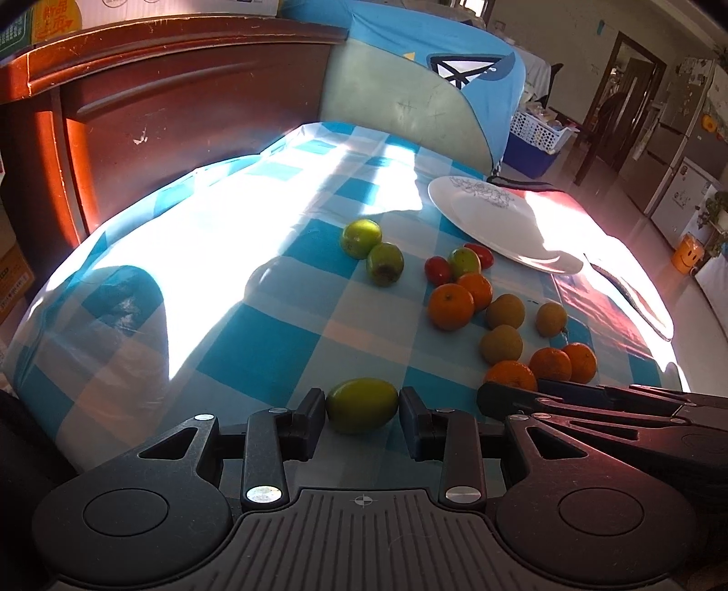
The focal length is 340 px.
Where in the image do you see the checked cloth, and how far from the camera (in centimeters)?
(255, 337), 19.9 centimeters

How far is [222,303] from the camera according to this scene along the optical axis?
210mm

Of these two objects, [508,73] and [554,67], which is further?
[554,67]

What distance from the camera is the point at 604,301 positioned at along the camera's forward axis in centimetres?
32.5

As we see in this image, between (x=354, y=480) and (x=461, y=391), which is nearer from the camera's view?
(x=354, y=480)

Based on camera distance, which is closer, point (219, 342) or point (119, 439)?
point (119, 439)

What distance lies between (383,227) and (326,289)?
0.10 m

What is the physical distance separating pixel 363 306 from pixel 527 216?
30.7cm

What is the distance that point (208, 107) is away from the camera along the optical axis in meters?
0.26

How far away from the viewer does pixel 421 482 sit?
0.522ft

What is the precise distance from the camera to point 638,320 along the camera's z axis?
321 millimetres

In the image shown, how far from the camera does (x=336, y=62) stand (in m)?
0.45

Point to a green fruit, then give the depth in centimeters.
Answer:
[362, 403], 14.6 centimeters

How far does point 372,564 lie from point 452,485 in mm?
28

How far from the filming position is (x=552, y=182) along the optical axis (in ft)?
5.74

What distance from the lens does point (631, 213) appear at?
2062 millimetres

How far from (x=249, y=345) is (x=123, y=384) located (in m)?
0.08

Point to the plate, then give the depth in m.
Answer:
(501, 223), 0.375 m

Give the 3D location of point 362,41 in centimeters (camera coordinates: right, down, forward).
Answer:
(-0.4, -43.9, 41.7)

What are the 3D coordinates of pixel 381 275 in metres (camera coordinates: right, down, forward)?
(0.012, -0.028, 0.241)
